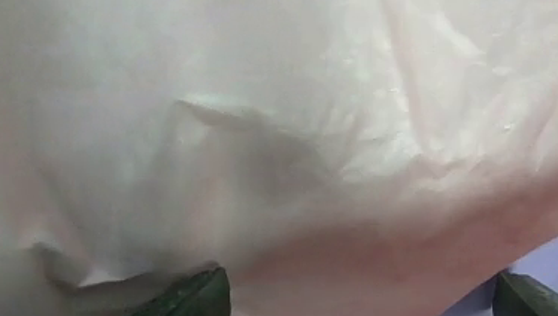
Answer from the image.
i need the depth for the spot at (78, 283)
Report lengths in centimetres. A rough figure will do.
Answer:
~14 cm
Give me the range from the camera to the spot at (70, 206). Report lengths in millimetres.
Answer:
~142 mm
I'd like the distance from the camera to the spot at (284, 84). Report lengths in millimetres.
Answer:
~154 mm
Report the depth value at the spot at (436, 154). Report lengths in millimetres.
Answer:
~167 mm
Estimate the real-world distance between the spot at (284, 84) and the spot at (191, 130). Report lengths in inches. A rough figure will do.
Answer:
~1 in
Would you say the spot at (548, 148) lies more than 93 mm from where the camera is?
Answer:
Yes
